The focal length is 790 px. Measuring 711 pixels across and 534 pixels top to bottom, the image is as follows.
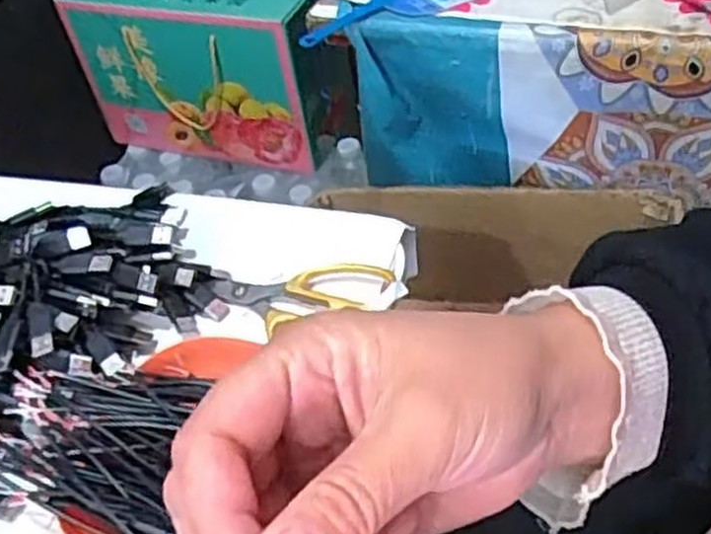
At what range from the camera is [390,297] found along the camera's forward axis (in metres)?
0.533

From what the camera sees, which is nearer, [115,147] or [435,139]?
[435,139]

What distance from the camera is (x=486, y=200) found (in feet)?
2.898

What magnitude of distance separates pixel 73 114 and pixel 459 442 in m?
0.986

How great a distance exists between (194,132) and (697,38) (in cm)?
68.1

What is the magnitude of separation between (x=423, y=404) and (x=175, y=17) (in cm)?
85.1

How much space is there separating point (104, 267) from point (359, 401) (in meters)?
0.361

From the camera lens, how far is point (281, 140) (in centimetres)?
105.7

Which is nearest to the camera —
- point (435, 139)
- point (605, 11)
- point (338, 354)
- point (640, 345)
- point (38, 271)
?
point (338, 354)

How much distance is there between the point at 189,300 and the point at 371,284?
122mm

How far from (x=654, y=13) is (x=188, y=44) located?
1.859 feet

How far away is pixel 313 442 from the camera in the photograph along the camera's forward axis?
240 mm

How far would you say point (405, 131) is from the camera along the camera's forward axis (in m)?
0.863

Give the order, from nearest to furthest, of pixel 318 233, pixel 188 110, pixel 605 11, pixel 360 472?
pixel 360 472 < pixel 318 233 < pixel 605 11 < pixel 188 110

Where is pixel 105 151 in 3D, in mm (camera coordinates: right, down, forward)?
(-346, -166, 1142)

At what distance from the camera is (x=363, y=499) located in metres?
0.206

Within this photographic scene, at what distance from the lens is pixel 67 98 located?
1.072m

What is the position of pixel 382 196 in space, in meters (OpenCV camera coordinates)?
(0.033, -0.084, 0.927)

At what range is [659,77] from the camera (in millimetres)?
702

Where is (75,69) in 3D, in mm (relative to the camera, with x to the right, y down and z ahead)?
(-372, -268, 1085)

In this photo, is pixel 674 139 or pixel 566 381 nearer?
pixel 566 381

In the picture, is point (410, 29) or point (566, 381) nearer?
point (566, 381)

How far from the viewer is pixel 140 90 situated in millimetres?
1079
